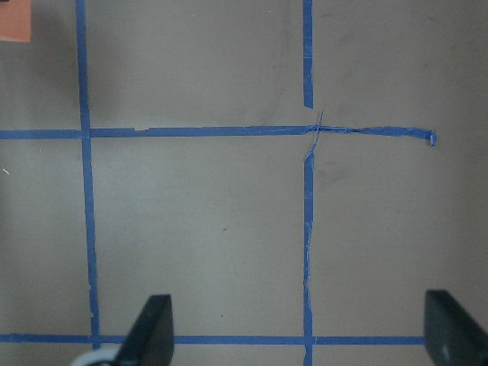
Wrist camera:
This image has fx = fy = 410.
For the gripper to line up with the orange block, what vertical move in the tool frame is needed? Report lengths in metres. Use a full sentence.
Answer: In the gripper's own frame, the orange block's up/down displacement from the approach line is 0.155 metres up.
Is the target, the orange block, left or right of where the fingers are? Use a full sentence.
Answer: Horizontally, the orange block is offset from the gripper to the left.
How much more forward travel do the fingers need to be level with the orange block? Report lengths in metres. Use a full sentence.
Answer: Moving straight along its axis, the tool tip reaches the level of the orange block after 0.227 metres.
